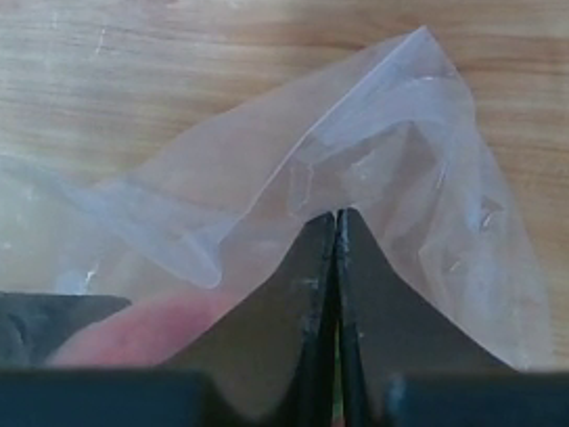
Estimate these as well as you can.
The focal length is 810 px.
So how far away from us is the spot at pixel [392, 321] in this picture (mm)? About 94 mm
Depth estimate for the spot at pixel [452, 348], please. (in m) About 0.086 m
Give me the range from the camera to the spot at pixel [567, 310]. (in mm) About 154 mm
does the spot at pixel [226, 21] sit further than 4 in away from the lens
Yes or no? Yes
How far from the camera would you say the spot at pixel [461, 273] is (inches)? About 6.3 in
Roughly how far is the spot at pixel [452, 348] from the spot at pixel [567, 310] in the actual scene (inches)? About 3.0 in
